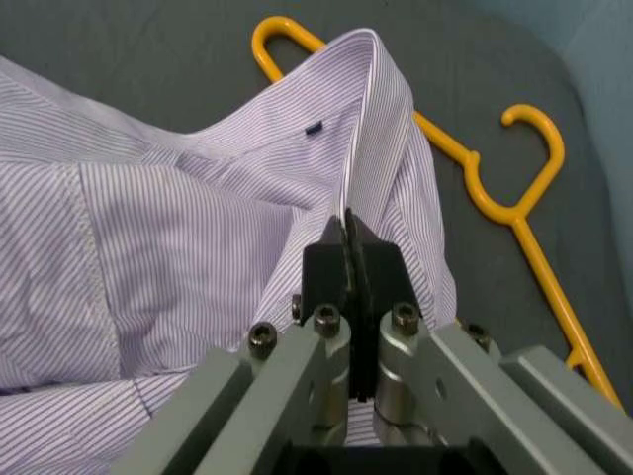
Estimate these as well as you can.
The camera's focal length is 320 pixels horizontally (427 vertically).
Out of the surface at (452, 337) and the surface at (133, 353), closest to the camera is the surface at (452, 337).
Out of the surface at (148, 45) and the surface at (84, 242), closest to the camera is the surface at (84, 242).
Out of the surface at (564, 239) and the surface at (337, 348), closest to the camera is the surface at (337, 348).
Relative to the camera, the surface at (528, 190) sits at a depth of 27.6 cm.
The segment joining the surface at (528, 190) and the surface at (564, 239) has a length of 4.3 cm.
